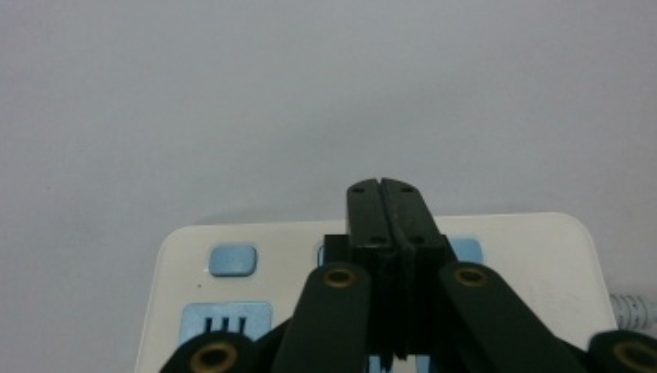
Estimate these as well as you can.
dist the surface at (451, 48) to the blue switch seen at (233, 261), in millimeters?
170 mm
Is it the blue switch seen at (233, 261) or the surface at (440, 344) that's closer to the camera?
the surface at (440, 344)
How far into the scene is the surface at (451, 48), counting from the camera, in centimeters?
22.9 cm
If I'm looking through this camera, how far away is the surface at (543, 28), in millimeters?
227 mm
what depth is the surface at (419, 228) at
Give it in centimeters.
8.5 cm
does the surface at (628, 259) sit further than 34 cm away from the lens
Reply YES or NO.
NO
